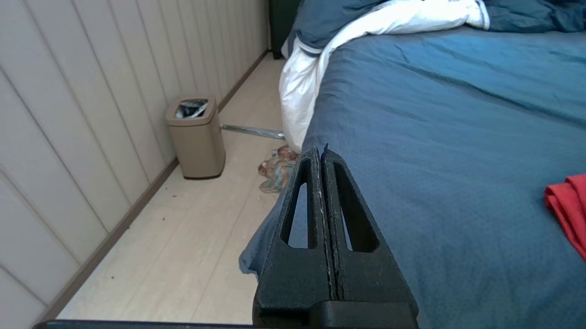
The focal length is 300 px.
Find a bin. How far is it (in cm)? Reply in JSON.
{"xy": [196, 131], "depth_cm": 96.5}
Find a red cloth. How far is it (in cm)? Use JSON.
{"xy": [564, 194], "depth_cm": 32.4}
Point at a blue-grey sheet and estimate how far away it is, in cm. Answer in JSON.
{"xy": [450, 113], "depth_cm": 49.0}
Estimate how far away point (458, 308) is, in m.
0.330
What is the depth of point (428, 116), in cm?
48.1
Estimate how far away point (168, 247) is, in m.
0.850
